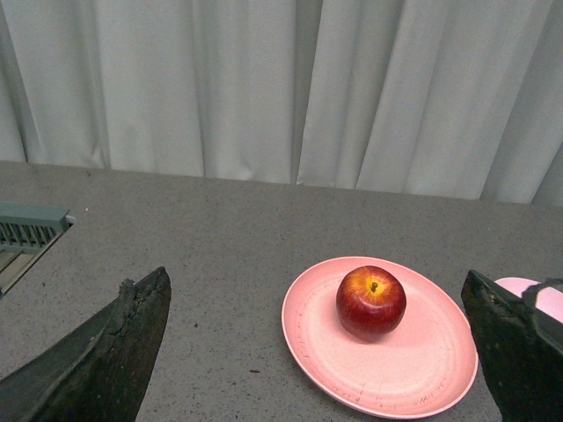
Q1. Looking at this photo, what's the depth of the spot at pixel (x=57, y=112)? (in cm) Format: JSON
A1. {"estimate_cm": 69.7}

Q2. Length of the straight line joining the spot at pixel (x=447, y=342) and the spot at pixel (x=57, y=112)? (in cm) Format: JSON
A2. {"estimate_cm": 79.0}

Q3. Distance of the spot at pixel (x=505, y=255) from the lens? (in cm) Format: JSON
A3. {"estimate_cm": 58.5}

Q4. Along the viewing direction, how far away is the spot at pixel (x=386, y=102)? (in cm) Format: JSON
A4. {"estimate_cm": 63.0}

